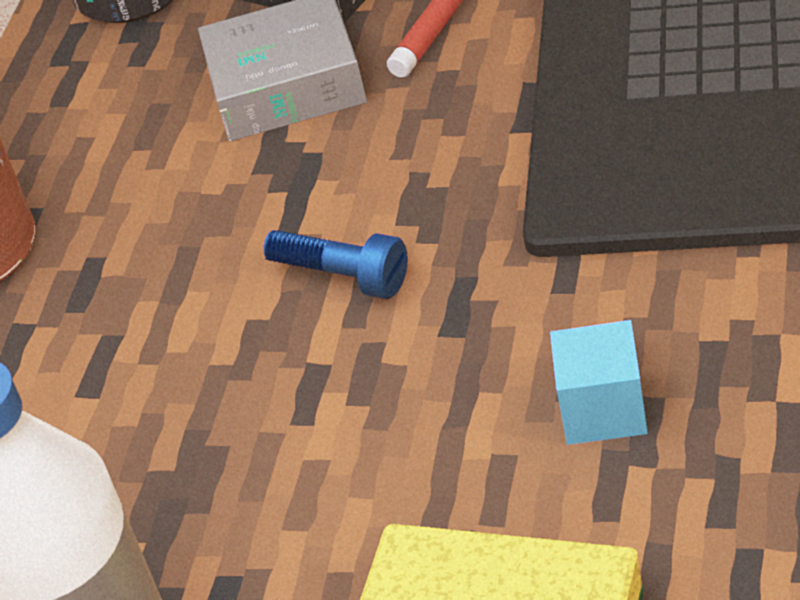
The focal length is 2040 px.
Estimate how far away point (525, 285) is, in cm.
97.1
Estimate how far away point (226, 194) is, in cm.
105.9
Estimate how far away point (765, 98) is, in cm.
101.8
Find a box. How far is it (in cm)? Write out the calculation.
Pixel: (281, 66)
Edges: (213, 84), (350, 46)
Size in pixels = √((350 - 213)² + (84 - 46)²) = 142 px
Actual size ≈ 7.6 cm
Depth = focal length × actual size / size in pixels = 2040 × 7.6 / 142 = 109.2 cm
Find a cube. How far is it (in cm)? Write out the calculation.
Pixel: (598, 382)
Edges: (589, 326), (605, 438)
Size in pixels = √((605 - 589)² + (438 - 326)²) = 113 px
Actual size ≈ 4.9 cm
Depth = focal length × actual size / size in pixels = 2040 × 4.9 / 113 = 88.5 cm
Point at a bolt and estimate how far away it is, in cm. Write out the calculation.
Pixel: (345, 259)
Edges: (264, 242), (406, 270)
Size in pixels = √((406 - 264)² + (270 - 242)²) = 145 px
Actual size ≈ 7.2 cm
Depth = focal length × actual size / size in pixels = 2040 × 7.2 / 145 = 101.3 cm
